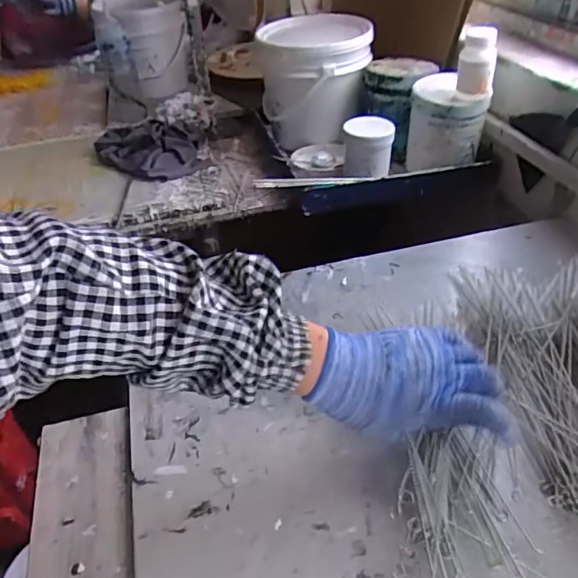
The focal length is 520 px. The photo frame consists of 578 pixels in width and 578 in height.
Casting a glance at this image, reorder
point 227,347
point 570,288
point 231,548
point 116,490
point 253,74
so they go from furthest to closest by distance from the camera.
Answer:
point 253,74
point 570,288
point 116,490
point 231,548
point 227,347

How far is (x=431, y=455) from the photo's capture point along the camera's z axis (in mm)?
415

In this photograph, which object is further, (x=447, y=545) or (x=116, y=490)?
(x=116, y=490)

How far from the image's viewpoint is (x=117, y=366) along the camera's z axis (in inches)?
13.77

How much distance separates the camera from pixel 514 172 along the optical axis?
0.83 m

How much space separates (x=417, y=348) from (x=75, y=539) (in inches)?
12.13

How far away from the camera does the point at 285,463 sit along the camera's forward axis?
0.44m

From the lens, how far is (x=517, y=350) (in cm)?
49.4

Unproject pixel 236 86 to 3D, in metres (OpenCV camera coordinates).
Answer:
(-0.124, -0.479, 1.234)

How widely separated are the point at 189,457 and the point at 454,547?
0.22 m

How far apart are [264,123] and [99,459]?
0.77m

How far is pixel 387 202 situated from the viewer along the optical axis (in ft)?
2.77

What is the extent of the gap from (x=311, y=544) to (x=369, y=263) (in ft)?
1.18

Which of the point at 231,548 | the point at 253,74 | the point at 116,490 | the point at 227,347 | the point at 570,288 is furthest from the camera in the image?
the point at 253,74

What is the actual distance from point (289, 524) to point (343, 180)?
533 millimetres

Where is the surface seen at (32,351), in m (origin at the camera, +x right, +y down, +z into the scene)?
(-0.157, 0.038, 0.320)

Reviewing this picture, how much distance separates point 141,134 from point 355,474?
2.453ft

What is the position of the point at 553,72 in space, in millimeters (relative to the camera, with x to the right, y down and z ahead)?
(375, -308, 740)

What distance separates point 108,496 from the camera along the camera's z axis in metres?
0.44

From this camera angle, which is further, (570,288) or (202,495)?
(570,288)

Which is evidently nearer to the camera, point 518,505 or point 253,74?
point 518,505

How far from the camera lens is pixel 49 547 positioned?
0.41 m

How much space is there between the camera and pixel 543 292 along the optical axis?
1.749ft
